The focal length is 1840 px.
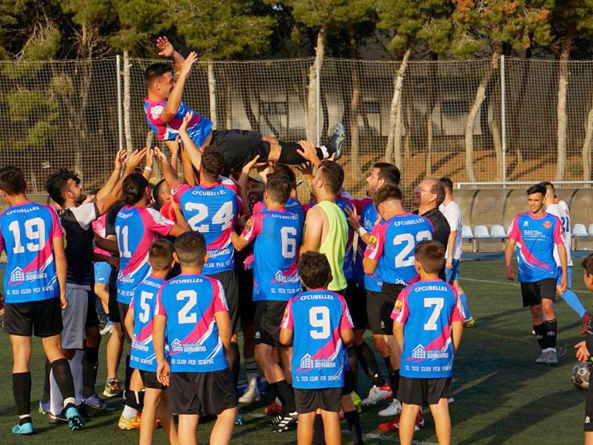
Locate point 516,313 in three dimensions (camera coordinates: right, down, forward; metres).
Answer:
(3.57, 1.47, 29.76)

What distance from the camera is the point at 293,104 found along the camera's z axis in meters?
60.1

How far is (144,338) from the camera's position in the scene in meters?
13.7

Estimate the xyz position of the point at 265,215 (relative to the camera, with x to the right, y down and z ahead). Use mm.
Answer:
(-261, -55, 15342)

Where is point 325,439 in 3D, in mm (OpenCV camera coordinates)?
(209, 1572, 13291)

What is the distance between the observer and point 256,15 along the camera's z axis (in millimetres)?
69179

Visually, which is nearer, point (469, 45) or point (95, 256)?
point (95, 256)

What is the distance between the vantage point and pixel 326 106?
61.7 metres

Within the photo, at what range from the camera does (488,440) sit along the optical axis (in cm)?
1462

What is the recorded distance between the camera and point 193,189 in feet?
50.4

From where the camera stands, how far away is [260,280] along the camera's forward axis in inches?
615

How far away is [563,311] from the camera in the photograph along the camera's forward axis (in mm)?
30028

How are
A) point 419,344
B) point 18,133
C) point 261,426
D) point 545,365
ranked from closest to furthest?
point 419,344, point 261,426, point 545,365, point 18,133

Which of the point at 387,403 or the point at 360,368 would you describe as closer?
the point at 387,403

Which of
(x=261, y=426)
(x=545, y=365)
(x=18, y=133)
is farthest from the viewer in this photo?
(x=18, y=133)

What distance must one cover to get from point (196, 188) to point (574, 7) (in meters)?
52.1

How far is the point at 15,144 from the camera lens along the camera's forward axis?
57.6 m

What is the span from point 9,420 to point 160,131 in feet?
10.1

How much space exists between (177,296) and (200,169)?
3.31 m

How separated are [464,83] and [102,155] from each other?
15.0m

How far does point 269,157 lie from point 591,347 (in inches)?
221

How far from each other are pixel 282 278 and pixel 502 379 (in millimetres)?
4658

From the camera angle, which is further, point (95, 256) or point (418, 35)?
point (418, 35)
